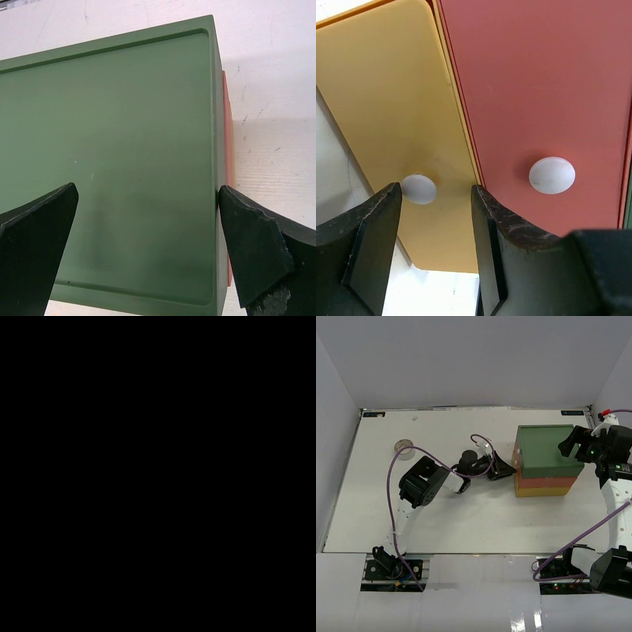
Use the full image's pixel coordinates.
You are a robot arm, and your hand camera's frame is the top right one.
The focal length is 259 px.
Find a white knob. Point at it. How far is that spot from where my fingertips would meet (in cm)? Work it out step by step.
Where the fingertips would meet: pixel (435, 189), depth: about 14.9 cm
White knob: pixel (418, 189), depth: about 14.2 cm
Ahead = object depth - fingertip depth = 14.2 - 14.9 = -0.7 cm
Right of the fingertips: about -0.9 cm
Down from the fingertips: about -0.1 cm
Straight-line distance = sqrt(ahead^2 + right^2 + down^2) = sqrt((-0.7)^2 + (-0.9)^2 + (-0.1)^2) = 1.1 cm
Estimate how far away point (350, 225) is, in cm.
8.4
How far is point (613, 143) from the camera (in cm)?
11.2
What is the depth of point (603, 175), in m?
0.122
